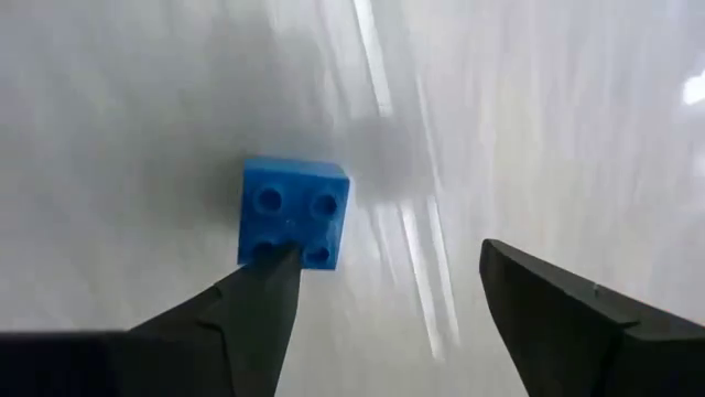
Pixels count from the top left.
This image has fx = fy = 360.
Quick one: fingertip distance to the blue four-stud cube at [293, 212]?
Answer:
About 32 mm.
